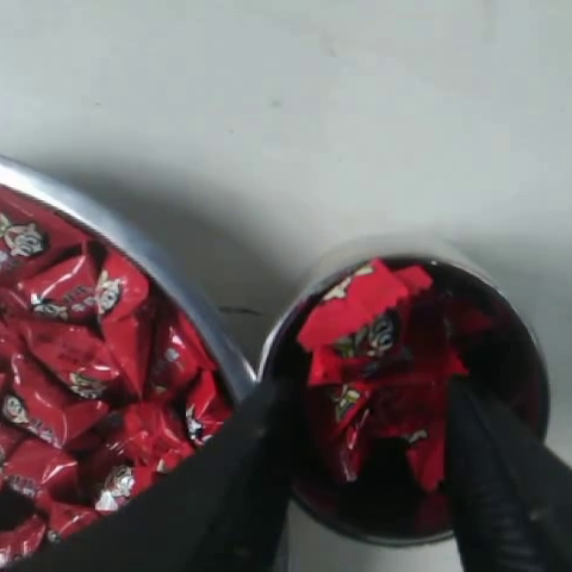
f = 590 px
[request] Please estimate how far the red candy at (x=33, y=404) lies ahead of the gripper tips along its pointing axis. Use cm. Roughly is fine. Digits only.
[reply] 6
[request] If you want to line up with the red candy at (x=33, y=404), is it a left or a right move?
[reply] left
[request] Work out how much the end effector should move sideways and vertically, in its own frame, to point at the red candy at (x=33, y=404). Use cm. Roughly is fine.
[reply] left: 11, down: 4
